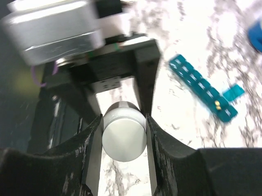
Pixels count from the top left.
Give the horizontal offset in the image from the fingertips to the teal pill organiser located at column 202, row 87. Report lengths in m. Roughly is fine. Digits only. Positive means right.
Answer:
0.18
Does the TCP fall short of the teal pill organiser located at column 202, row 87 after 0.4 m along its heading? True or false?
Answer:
False.
